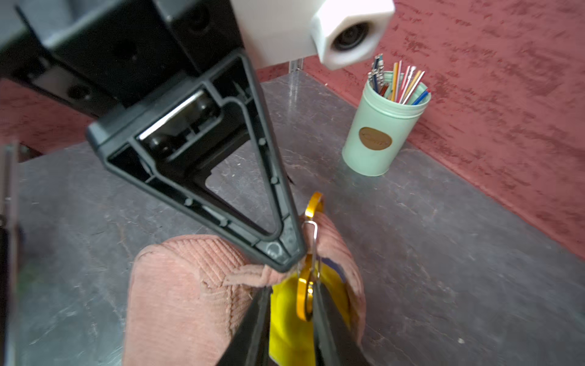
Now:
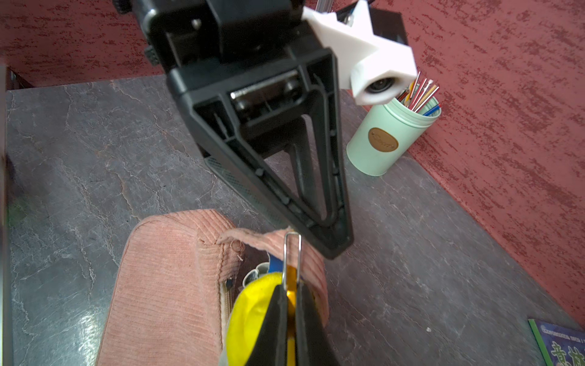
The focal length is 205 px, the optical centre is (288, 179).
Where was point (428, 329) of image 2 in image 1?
[460, 341]
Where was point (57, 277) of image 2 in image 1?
[62, 337]
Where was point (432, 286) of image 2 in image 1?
[458, 288]
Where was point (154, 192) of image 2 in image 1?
[151, 234]
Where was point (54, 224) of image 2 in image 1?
[59, 283]
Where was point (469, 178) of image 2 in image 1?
[483, 159]
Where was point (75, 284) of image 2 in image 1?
[79, 341]
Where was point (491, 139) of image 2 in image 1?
[497, 113]
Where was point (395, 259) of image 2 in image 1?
[411, 263]
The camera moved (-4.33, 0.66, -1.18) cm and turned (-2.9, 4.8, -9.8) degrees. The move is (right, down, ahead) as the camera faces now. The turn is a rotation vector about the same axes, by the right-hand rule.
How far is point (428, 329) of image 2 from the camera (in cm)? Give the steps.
Match in image 1: (460, 341)
Lens distortion: small, but non-square pixels can throw off triangulation
Depth by eye ≈ 30.6 cm
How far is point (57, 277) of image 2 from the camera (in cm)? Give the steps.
Match in image 1: (62, 337)
Lens distortion: small, but non-square pixels can throw off triangulation
Depth by eye ≈ 23.8 cm
